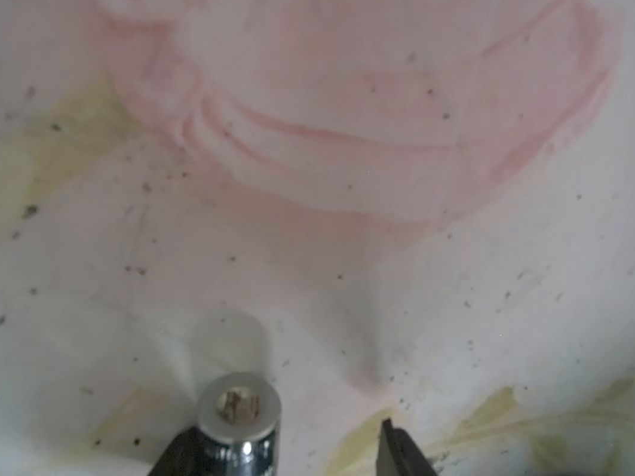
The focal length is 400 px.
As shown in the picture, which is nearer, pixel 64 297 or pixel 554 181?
pixel 64 297

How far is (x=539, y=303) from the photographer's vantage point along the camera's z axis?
121 millimetres

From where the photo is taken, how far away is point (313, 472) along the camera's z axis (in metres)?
0.115

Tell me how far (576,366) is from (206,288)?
12.6cm

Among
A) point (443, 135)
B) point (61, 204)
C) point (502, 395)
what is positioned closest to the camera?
point (61, 204)

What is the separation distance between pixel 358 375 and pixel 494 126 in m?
0.065

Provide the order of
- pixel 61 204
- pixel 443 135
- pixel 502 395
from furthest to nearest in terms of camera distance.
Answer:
1. pixel 502 395
2. pixel 443 135
3. pixel 61 204

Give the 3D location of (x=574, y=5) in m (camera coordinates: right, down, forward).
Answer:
(0.053, -0.046, 0.087)

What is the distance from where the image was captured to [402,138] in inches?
3.33

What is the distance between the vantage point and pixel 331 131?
7.8cm

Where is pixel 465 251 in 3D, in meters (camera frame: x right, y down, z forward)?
(0.036, 0.003, 0.103)

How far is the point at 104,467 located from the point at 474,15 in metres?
0.120

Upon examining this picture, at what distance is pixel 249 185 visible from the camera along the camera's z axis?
0.077 metres

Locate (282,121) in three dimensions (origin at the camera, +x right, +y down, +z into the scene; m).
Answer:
(-0.007, -0.020, 0.074)

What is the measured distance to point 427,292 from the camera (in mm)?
104

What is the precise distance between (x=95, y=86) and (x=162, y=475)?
6.8 centimetres

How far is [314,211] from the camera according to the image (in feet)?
0.275

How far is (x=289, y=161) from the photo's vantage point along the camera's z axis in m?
0.078

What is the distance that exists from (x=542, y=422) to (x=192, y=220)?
138mm

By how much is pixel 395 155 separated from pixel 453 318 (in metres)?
0.048

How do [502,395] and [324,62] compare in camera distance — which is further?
[502,395]

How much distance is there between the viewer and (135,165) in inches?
2.68
